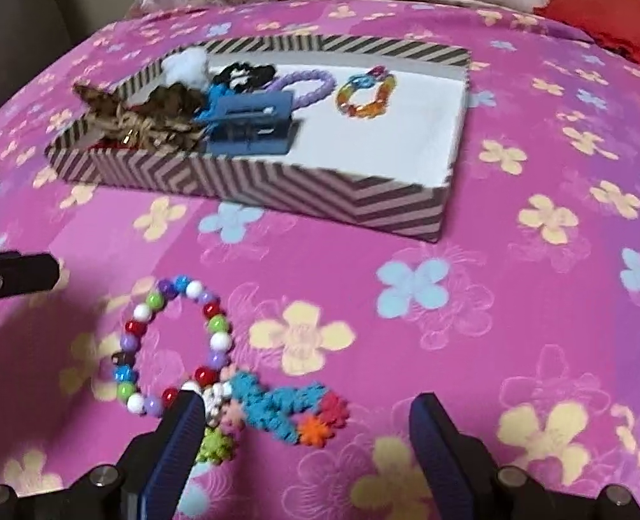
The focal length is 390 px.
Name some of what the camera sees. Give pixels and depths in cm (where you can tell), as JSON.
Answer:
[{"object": "striped tray", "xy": [257, 186], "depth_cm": 21.5}, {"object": "bed", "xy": [575, 307], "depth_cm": 16.5}, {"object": "bead bracelet", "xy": [168, 345]}, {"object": "spiky bracelet", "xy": [282, 409]}]

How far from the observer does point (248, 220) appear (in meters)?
0.228

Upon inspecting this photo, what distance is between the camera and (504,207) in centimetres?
21.5

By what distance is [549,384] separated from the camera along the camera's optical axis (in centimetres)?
14.2

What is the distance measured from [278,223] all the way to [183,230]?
61 millimetres

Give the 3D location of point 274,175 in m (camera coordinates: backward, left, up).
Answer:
(-0.204, 0.024, 0.045)

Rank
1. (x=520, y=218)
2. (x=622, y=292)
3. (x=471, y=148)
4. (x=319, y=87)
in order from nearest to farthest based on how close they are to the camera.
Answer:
(x=622, y=292)
(x=520, y=218)
(x=471, y=148)
(x=319, y=87)

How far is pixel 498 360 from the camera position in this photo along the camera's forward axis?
0.154 m

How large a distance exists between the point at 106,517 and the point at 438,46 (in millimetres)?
389

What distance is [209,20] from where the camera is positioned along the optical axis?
2.115ft

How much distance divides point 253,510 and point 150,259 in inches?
6.07

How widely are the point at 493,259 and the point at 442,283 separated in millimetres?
34

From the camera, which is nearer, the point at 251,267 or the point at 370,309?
the point at 370,309

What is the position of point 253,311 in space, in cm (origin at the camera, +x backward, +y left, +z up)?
(-18.5, 3.2, -2.5)

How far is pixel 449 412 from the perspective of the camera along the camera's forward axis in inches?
5.57

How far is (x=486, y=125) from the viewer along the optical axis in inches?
10.88

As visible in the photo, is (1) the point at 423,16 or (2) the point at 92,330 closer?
(2) the point at 92,330

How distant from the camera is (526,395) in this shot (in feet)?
0.462
